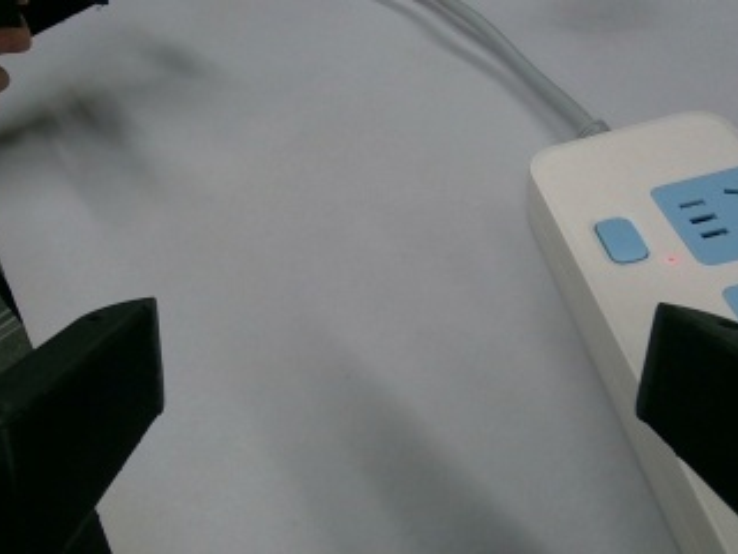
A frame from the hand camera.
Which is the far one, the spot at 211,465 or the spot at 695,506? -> The spot at 211,465.
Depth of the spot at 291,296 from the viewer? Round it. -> About 21 centimeters.
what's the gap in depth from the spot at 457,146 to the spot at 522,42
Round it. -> About 4 centimeters.
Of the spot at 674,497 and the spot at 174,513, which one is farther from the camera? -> The spot at 174,513.
